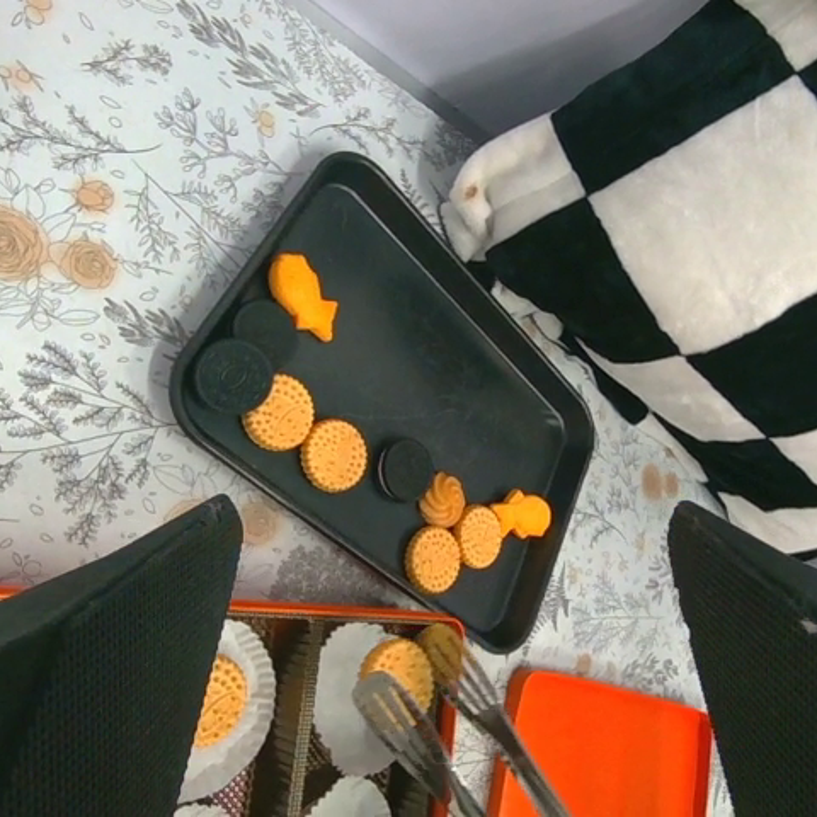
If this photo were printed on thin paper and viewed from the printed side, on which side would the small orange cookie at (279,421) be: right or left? Left.
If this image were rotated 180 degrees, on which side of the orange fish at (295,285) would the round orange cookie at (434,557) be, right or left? Left.
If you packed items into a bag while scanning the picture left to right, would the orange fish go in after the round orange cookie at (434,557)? No.
